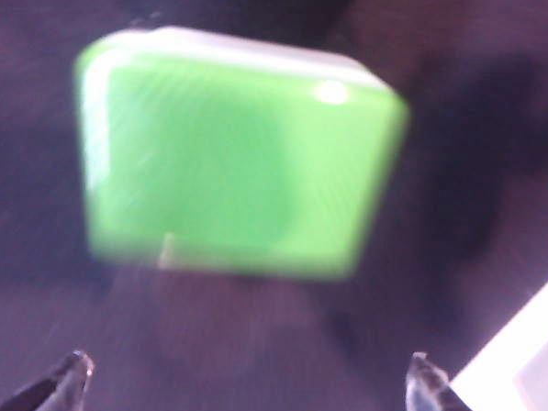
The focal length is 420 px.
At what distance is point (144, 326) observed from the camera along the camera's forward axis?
0.138 meters

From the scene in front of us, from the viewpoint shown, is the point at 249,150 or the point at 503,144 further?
the point at 503,144

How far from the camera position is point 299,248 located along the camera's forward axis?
3.02 inches

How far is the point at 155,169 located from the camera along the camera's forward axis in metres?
0.067

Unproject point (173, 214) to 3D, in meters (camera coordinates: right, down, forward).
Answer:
(-0.017, 0.001, 0.072)

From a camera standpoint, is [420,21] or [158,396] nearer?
[420,21]

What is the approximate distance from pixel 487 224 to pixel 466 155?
26mm

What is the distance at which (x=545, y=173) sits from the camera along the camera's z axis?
0.119 meters

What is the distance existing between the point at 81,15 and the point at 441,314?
0.448ft

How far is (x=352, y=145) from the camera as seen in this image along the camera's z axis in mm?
66

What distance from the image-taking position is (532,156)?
0.115 meters

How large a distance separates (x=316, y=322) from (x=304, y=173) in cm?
8.7

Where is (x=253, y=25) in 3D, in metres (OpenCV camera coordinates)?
(-0.004, -0.040, 0.093)

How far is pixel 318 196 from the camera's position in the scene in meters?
0.071

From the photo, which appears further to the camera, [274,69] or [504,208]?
[504,208]

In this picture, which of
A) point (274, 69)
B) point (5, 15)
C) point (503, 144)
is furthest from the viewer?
point (503, 144)

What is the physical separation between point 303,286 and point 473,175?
61 millimetres

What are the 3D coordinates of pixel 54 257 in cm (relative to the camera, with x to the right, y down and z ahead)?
(-6.3, 1.5, 12.2)

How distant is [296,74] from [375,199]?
0.213 feet

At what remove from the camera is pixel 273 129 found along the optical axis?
0.064m

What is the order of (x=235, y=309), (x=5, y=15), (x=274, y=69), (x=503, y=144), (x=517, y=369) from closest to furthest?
(x=274, y=69) → (x=5, y=15) → (x=503, y=144) → (x=235, y=309) → (x=517, y=369)

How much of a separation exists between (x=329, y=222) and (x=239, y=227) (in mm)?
16

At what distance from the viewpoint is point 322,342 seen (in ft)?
0.480
